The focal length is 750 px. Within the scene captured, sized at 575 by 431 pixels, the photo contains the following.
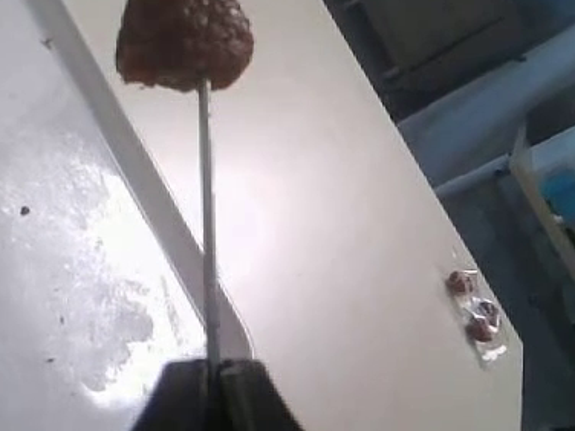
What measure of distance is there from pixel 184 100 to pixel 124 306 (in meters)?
0.183

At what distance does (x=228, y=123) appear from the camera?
515mm

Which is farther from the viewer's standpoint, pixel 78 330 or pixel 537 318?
pixel 537 318

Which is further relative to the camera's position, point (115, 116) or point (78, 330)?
point (115, 116)

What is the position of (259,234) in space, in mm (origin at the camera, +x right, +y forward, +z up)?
(-18, 477, -12)

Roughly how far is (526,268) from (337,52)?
4.354 ft

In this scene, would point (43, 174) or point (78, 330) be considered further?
point (43, 174)

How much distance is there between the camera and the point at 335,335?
19.92 inches

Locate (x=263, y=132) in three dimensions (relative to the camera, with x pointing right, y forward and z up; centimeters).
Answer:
(-1.8, 55.9, 6.2)

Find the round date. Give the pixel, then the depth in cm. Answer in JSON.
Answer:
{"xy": [182, 29], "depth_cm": 12.6}

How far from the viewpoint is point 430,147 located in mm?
2219

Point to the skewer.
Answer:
(207, 219)

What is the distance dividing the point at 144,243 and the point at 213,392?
10.52 inches

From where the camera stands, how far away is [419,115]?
7.698 feet

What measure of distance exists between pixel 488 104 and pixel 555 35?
10.39 inches

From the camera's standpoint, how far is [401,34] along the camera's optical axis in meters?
3.571

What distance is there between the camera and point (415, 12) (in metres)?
3.530

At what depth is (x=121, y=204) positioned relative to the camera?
361 mm

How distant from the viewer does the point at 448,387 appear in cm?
64.7
